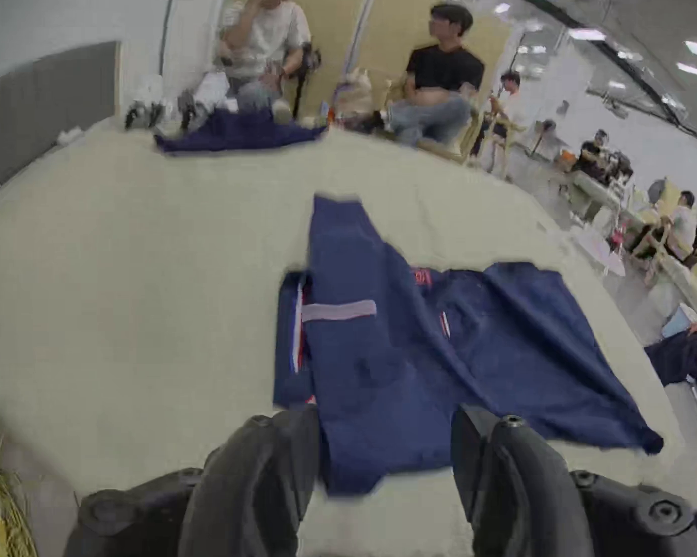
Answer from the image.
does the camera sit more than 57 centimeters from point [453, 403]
No.
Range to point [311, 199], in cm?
57.2
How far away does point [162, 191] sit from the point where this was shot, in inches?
19.8
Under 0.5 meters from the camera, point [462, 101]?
No.
